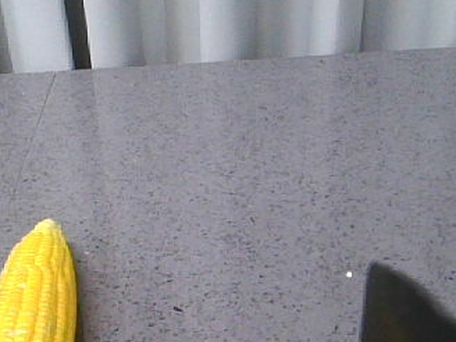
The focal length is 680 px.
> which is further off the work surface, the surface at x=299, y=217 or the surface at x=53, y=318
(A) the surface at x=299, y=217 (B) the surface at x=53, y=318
(B)
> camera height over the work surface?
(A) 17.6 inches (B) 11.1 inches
(B)
